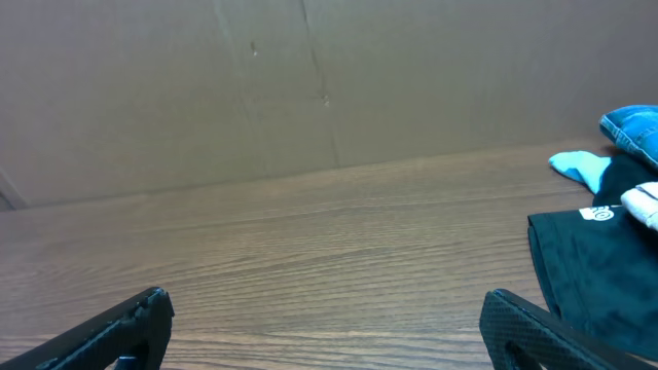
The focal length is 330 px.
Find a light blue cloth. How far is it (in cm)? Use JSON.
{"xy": [579, 164], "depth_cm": 44.1}
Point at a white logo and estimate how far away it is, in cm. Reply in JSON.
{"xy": [599, 214], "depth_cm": 34.2}
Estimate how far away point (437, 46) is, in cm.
52.1
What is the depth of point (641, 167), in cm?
38.8
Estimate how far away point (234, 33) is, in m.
0.556
